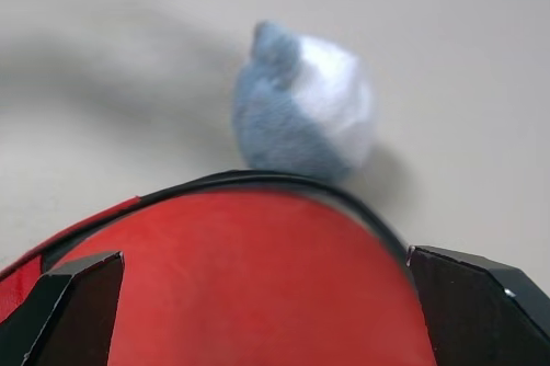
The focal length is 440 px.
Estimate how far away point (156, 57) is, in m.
0.315
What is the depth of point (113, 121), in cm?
27.1
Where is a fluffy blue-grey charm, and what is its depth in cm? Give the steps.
Location: (302, 99)
Edges: (236, 90), (373, 115)
Size in the image = √((373 − 236)² + (115 − 90)²) = 139 px
Physical size ≈ 7.1 cm
Depth = focal length × physical size / size in the image = 440 × 7.1 / 139 = 22.5 cm
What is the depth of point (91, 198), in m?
0.229
